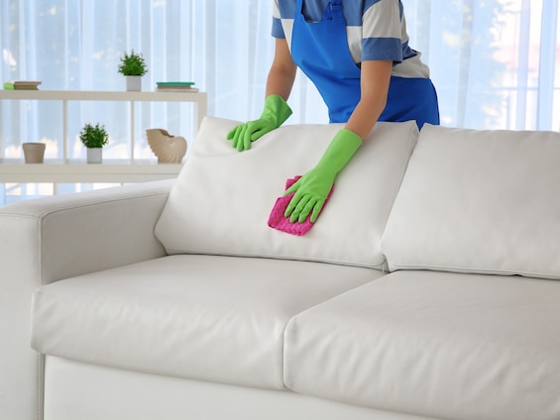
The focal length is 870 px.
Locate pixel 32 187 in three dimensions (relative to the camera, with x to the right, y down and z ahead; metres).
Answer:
(-1.37, -0.12, 4.82)

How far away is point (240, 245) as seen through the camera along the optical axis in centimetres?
198

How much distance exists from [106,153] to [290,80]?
246 centimetres

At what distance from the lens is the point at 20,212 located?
1743 mm

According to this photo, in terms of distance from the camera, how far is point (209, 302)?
1.55m

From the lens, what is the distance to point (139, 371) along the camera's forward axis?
162 cm

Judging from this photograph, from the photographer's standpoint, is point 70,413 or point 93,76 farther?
point 93,76

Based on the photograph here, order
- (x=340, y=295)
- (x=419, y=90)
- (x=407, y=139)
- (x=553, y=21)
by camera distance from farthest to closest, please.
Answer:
(x=553, y=21), (x=419, y=90), (x=407, y=139), (x=340, y=295)

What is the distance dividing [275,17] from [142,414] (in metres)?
1.17

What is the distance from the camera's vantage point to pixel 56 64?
15.2 feet

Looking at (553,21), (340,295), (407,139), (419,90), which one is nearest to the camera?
(340,295)

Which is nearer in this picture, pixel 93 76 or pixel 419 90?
pixel 419 90

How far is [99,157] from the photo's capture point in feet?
11.9

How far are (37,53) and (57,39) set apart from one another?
136 mm

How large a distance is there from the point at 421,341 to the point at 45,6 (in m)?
3.79

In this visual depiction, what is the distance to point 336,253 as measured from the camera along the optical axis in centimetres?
189

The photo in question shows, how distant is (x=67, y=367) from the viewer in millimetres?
1688

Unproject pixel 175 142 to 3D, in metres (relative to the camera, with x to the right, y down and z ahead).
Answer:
(-0.44, -0.28, 3.64)

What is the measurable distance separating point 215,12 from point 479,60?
1.39m

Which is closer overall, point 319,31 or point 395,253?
point 395,253

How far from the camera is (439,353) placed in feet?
4.33

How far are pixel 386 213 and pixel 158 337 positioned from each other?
1.99 ft

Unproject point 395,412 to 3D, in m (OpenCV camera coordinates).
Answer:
(0.19, 0.32, 1.39)
